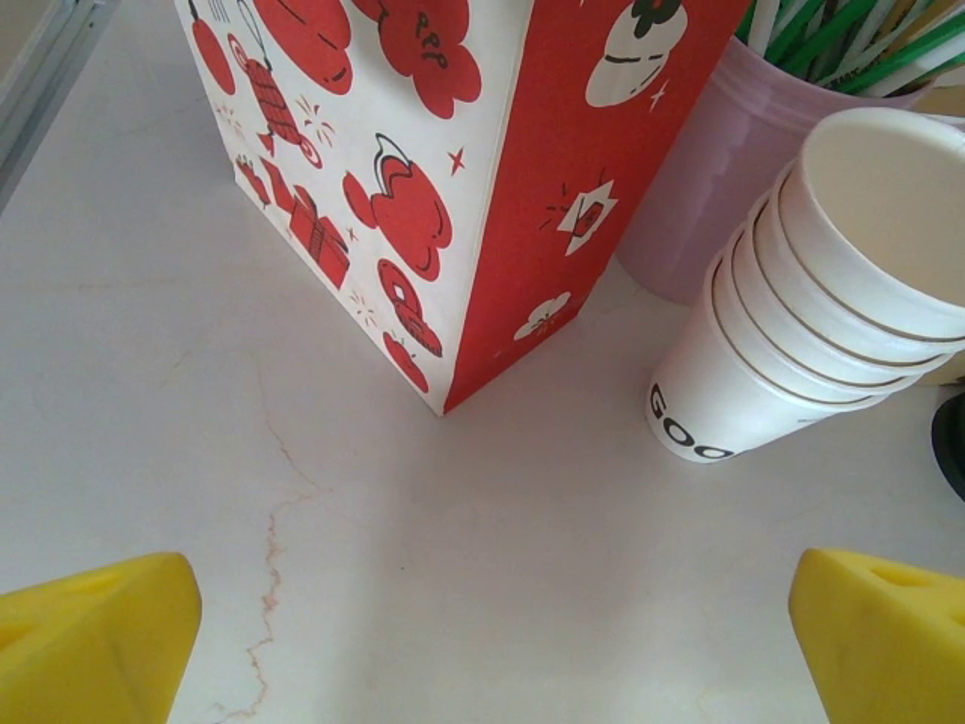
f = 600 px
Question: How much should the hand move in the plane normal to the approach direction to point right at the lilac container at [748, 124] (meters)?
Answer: 0.117 meters right, 0.053 meters up

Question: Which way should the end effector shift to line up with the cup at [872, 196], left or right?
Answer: Right

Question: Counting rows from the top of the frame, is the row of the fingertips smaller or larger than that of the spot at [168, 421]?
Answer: Larger

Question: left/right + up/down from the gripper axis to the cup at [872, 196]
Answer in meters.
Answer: 0.136 meters right, 0.034 meters up

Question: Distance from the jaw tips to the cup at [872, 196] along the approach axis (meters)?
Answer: 0.146 meters

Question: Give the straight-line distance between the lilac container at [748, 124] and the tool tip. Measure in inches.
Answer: 10.0 inches

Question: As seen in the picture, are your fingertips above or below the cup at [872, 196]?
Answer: Below

